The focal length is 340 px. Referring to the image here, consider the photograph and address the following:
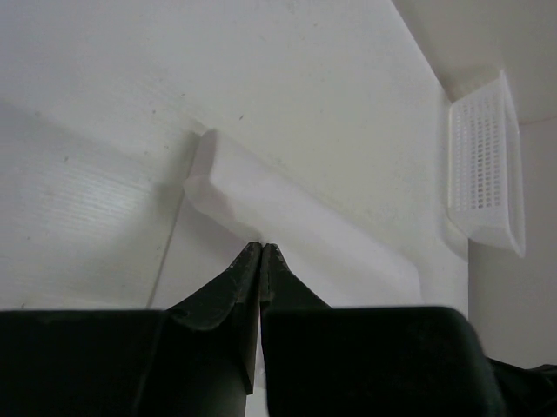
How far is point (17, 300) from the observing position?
6.50 inches

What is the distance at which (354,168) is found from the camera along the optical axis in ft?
1.364

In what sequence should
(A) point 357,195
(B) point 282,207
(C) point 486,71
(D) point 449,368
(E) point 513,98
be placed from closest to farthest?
(D) point 449,368
(B) point 282,207
(A) point 357,195
(C) point 486,71
(E) point 513,98

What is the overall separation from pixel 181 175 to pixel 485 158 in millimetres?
631

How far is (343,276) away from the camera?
367mm

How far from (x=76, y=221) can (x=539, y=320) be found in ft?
2.840

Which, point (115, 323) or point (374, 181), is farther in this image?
point (374, 181)

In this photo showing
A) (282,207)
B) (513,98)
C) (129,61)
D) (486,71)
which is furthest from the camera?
(513,98)

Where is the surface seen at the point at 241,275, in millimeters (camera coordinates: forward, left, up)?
(104, 9, -19)

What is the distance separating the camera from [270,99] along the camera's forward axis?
1.023 ft

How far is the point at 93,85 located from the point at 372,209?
0.346m

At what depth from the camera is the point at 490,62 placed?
2.184ft

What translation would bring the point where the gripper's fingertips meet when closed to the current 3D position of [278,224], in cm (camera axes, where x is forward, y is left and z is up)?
(14.1, -1.1, 0.7)

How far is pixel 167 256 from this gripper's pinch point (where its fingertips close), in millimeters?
101

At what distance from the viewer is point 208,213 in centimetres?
24.9

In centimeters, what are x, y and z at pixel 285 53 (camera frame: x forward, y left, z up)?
(33.2, -1.3, 15.8)

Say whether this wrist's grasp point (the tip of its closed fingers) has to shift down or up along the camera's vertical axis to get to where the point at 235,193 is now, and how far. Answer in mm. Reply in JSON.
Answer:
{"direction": "up", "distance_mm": 32}

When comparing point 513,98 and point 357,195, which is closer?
point 357,195

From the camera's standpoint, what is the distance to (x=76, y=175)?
7.41 inches

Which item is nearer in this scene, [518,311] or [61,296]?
[61,296]

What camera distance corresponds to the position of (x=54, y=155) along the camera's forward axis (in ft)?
0.595

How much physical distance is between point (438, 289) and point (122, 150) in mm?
584

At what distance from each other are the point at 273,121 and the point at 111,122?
0.490ft

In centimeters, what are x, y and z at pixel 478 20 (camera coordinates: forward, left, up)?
(58.5, -35.9, 33.7)

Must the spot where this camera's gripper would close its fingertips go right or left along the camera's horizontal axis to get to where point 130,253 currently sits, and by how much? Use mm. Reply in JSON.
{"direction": "left", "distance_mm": 82}

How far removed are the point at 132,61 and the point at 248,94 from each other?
0.102 m

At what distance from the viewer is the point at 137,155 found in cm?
21.6
